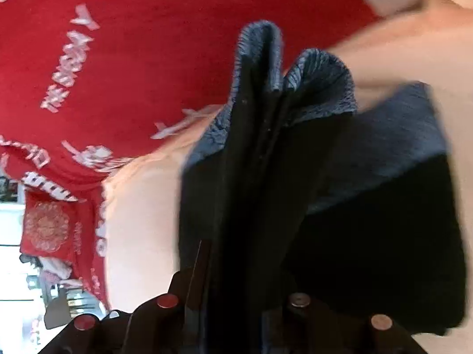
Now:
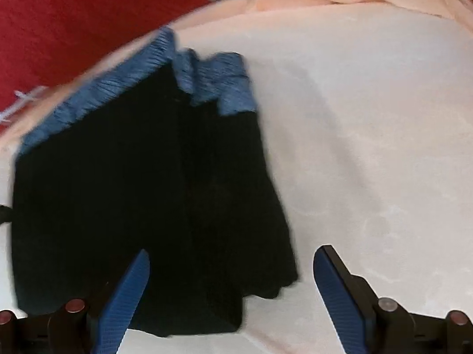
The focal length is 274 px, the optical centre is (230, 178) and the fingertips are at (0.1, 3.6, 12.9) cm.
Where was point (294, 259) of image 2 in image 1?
[464, 297]
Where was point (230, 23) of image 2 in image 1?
[407, 44]
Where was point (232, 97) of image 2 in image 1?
[426, 135]
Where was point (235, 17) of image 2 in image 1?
[411, 38]
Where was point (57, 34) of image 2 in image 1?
[228, 56]
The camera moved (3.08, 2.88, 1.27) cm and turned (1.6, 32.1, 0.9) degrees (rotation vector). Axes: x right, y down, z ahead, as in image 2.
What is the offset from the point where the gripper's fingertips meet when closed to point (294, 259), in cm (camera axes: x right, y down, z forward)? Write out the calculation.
Same point in image 1: (464, 297)
Lens distortion: too large to triangulate
Estimated depth ≈ 16.3 cm
Right of the camera ≈ 4.0 cm
Down from the camera ≈ 5.0 cm
From the fingertips = (right, down, depth) − fingertips = (4.0, 5.0, 16.3) − (0.1, 3.6, 12.9) = (3.9, 1.4, 3.4) cm
Would closing now pinch that exact spot? no
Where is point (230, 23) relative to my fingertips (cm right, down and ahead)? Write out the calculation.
Same point in image 1: (407, 44)
Lens distortion: too large to triangulate
Estimated depth ≈ 21.4 cm
Right of the camera ≈ 0.0 cm
Down from the camera ≈ -13.7 cm
From the fingertips = (right, down, depth) − fingertips = (0.0, -13.7, 21.4) − (0.1, 3.6, 12.9) = (-0.1, -17.3, 8.5) cm
Would closing now pinch that exact spot? no
